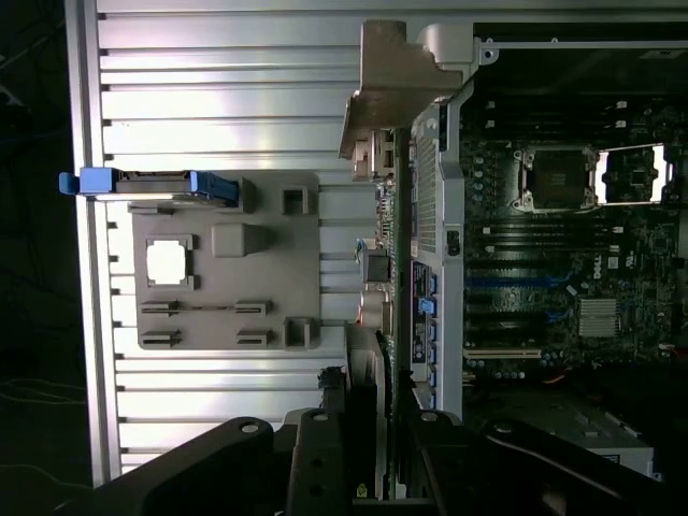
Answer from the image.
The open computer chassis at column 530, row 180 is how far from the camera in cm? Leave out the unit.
47.2
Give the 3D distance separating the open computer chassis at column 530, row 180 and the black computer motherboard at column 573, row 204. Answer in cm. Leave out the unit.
5.8
